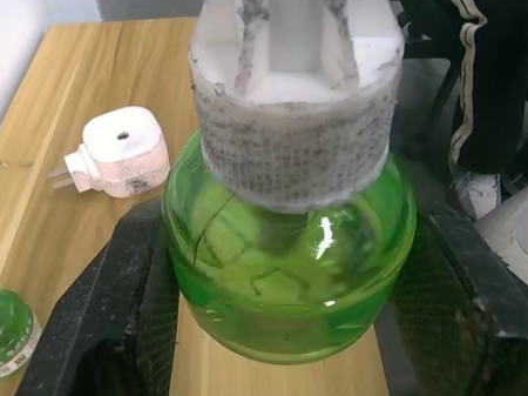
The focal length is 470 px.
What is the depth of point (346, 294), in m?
0.070
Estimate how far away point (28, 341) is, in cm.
25.6
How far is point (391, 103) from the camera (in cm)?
5.6
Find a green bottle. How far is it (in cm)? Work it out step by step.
Pixel: (284, 289)
Endpoints: (170, 239), (398, 270)
Size in pixels = √((398 - 170)² + (270 - 239)²) = 230 px
Physical size ≈ 3.6 cm
Depth = focal length · physical size / size in pixels = 470 · 3.6 / 230 = 7.4 cm
